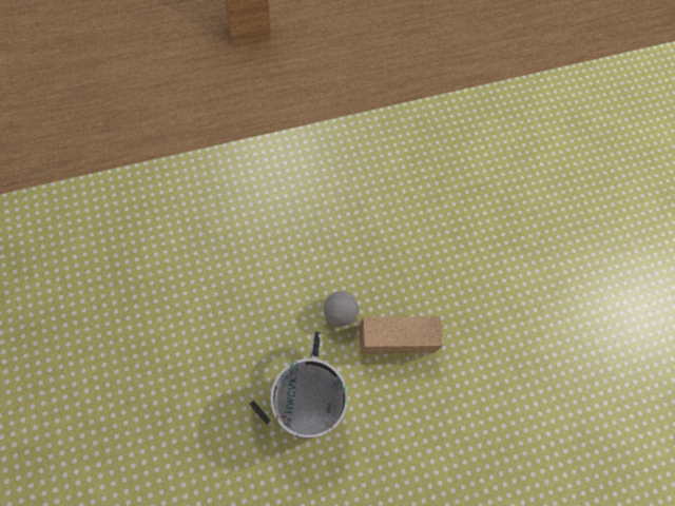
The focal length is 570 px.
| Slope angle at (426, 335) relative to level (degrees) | 0 |
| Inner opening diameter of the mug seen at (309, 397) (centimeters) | 8 |
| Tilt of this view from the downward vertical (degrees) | 21 |
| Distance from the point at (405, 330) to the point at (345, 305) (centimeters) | 8 |
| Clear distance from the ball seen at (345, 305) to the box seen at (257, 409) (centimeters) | 13 |
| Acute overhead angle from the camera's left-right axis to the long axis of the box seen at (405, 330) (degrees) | 1 |
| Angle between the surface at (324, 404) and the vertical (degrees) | 90 |
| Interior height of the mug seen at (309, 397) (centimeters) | 7 |
